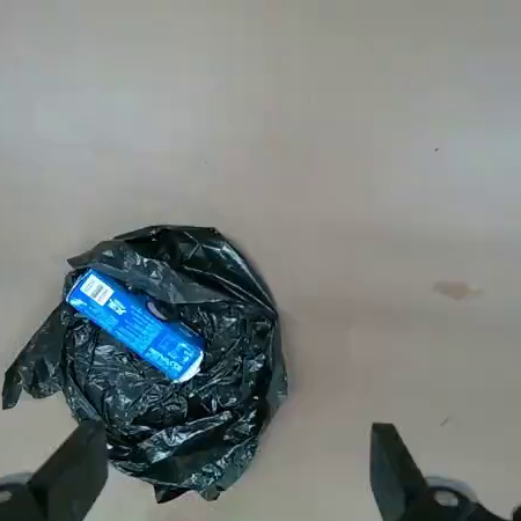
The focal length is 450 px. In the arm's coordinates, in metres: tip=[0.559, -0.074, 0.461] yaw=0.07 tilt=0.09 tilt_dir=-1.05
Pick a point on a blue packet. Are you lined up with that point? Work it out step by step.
Blue packet: pixel (171, 346)
Going straight down, the gripper lands at: (250, 250)
Offset right in the picture: about -0.102 m
Offset up in the picture: about -0.115 m
Picture right, in the arm's axes = (cos(yaw), sin(yaw)) = (cos(0.07), sin(0.07)) = (0.998, 0.070)
Picture up, in the arm's axes = (-sin(yaw), cos(yaw)) = (-0.070, 0.998)
Move = offset right * picture right + offset up * picture up = -0.102 * (0.998, 0.070) + (-0.115) * (-0.070, 0.998) = (-0.094, -0.122) m
Target = tip + move = (0.559, -0.074) + (-0.094, -0.122) = (0.465, -0.196) m
Length of the move = sqrt((-0.094)^2 + (-0.122)^2) = 0.154 m
Lined up (within 0.02 m)? 0.154 >= 0.02, so no
